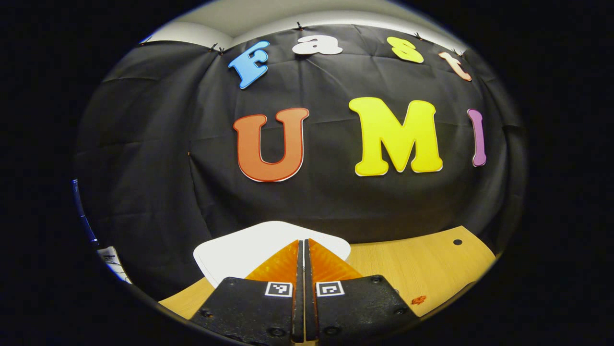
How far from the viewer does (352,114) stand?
0.468 m

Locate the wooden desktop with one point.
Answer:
[431, 264]

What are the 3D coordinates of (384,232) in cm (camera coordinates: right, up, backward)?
(30.8, -25.3, -51.7)

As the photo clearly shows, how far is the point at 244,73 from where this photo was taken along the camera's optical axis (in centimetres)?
54.0

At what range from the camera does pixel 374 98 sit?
0.445 meters

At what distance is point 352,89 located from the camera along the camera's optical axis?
18.33 inches

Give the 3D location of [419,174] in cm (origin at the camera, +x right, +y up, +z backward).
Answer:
(40.1, 0.8, -44.4)

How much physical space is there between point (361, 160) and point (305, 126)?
0.232m

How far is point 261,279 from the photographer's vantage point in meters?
0.074

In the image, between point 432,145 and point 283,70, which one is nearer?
point 432,145

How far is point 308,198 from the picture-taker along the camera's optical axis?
1.746ft

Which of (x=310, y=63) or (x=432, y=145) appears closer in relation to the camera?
(x=432, y=145)

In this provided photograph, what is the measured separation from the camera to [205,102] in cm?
53.7

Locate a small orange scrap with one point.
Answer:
(419, 300)

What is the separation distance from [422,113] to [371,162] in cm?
31.5

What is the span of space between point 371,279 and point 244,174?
57.9cm

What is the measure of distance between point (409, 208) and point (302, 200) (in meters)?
0.410

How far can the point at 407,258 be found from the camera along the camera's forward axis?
1.341 ft
